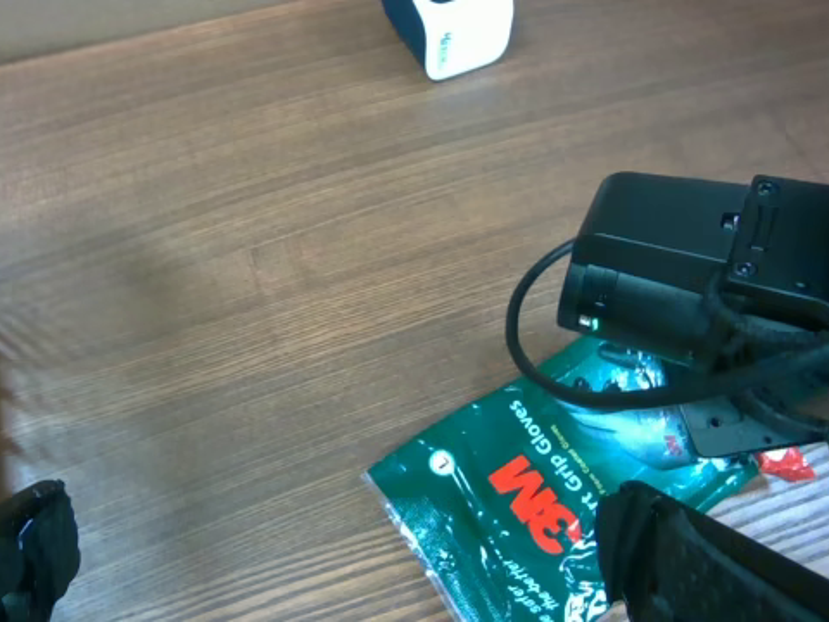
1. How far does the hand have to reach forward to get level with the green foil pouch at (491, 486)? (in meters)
0.189 meters.
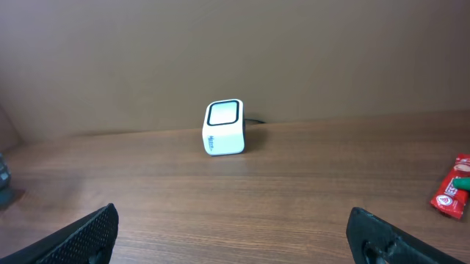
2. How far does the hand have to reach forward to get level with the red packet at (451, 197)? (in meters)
0.170 meters.
